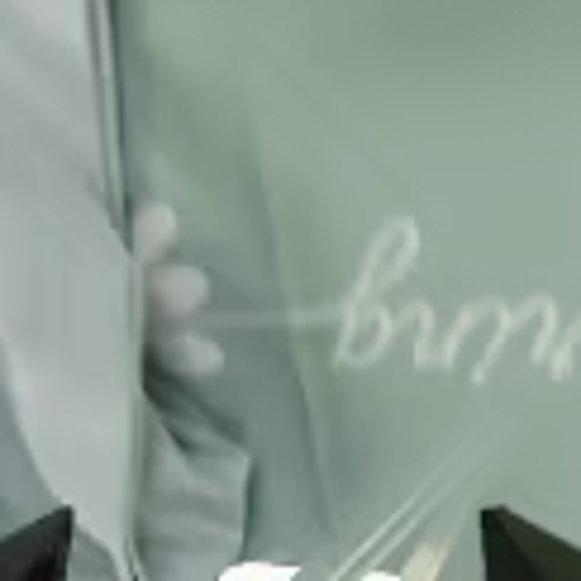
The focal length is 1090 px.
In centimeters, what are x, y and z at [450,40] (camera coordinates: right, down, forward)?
(3.7, -5.7, 25.4)

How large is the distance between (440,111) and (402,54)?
0.053 feet

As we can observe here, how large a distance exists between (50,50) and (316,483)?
0.475ft

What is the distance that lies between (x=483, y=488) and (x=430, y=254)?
65 millimetres

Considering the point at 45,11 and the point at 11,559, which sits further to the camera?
the point at 45,11

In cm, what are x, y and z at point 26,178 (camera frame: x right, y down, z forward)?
(-7.5, -3.2, 30.8)

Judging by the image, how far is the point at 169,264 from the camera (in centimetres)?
31.3

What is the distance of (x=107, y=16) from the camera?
296mm

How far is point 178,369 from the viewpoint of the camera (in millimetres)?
322

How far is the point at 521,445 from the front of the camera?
0.279 m

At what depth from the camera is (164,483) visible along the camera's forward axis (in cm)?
30.6

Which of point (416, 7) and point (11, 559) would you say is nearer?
point (11, 559)

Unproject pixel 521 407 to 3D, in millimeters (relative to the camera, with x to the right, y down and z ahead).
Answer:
(58, 30, 276)

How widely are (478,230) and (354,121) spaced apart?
41 millimetres

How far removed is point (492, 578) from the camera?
187 mm

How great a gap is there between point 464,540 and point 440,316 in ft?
0.215

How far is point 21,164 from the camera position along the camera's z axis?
1.013 feet

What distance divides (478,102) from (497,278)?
0.043 m

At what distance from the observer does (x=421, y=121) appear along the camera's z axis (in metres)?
0.264

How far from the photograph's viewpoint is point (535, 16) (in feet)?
0.794

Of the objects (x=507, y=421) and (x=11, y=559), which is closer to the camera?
(x=11, y=559)
